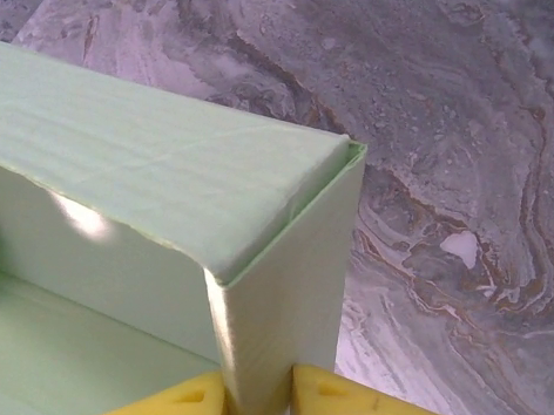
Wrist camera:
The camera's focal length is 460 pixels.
**Question:** Determine whether pixel column 139, row 335 or pixel column 35, row 138 is closer to the camera.
**Answer:** pixel column 35, row 138

**Question:** Determine whether pixel column 51, row 371 or pixel column 137, row 35 is closer to the camera.
**Answer:** pixel column 51, row 371

**Question:** Determine whether pixel column 130, row 100 or pixel column 394, row 95 is closer to the camera.
**Answer:** pixel column 130, row 100

**Question:** Could you estimate how far pixel column 434, row 116 is from the camera, in mm?
**Answer:** 299 mm

